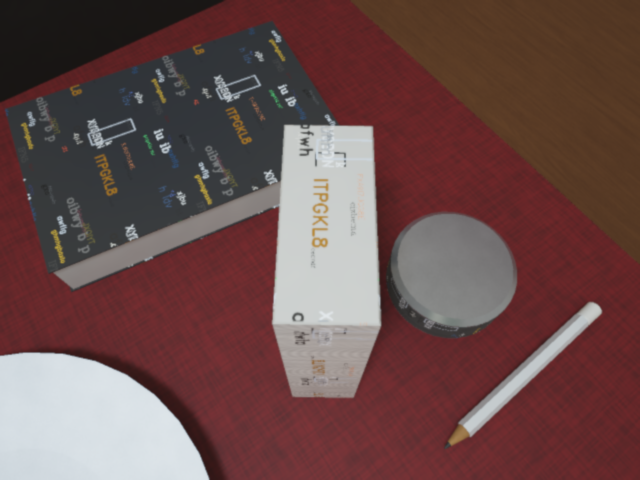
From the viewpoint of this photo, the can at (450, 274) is 328 millimeters away.
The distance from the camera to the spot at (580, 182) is 1167 millimeters.
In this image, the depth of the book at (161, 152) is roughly 372 millimeters.
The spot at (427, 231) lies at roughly 343 millimeters from the camera.
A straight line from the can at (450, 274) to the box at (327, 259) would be 159 millimeters long.
